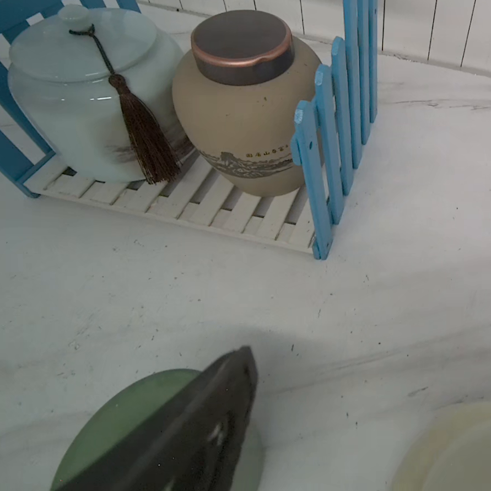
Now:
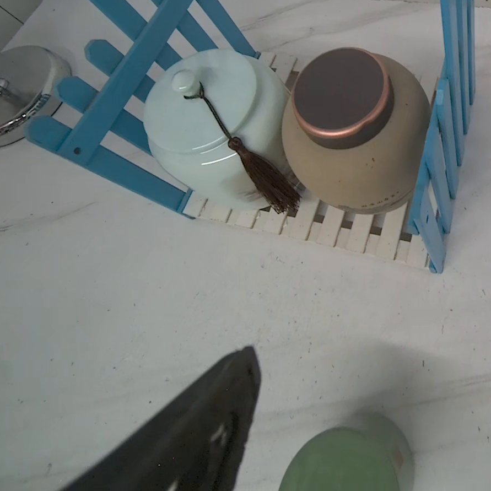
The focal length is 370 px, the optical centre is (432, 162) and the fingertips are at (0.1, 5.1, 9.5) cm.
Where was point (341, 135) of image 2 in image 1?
[237, 65]
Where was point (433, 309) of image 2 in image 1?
[311, 294]
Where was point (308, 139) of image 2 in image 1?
[202, 75]
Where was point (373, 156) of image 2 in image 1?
[265, 96]
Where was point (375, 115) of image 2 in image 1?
[274, 55]
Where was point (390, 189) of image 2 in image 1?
[279, 140]
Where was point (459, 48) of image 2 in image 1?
[359, 26]
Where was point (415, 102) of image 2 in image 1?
[313, 64]
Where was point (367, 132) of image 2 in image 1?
[263, 72]
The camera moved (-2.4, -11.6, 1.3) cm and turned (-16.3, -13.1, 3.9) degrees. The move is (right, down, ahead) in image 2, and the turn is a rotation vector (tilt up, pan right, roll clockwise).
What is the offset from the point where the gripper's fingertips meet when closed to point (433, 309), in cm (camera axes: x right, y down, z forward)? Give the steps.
Match in image 1: (311, 294)
Lens distortion: small
With the camera's turn undone = (311, 294) rotated by (16.3, 13.1, -3.9) degrees = (409, 184)
Disparity in y = 184 - 309 = -125 px
Pixels from centre = 184 - 162 = 22 px
Depth = (focal length * move down - pixels from centre * move ahead) / disparity = (370 * (-11.6) - 22 * 1.3) / (-125) = (-4292 - 28.6) / (-125) = -4320.6 / (-125) = 34.6 cm
Right of the camera ≈ 0.1 cm
Down from the camera ≈ 12.9 cm
From the fingertips = (right, down, depth) - fingertips = (0.1, 12.9, 34.6) - (0.1, 5.1, 9.5) = (0.0, 7.8, 25.1) cm
Would the fingertips close on that exact spot? no
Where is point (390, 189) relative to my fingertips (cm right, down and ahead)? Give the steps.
Match in image 1: (279, 140)
Lens distortion: small
With the camera's turn undone = (279, 140) rotated by (16.3, 13.1, -3.9) degrees = (361, 42)
Disparity in y = 42 - 189 = -147 px
Pixels from centre = 42 - 162 = -120 px
Depth = (focal length * move down - pixels from centre * move ahead) / disparity = (370 * (-11.6) - (-120) * 1.3) / (-147) = (-4292 - (-156)) / (-147) = -4136 / (-147) = 28.1 cm
Right of the camera ≈ -3.1 cm
Down from the camera ≈ 1.9 cm
From the fingertips = (right, down, depth) - fingertips = (-3.1, 1.9, 28.1) - (0.1, 5.1, 9.5) = (-3.2, -3.2, 18.6) cm
Would the fingertips close on that exact spot? no
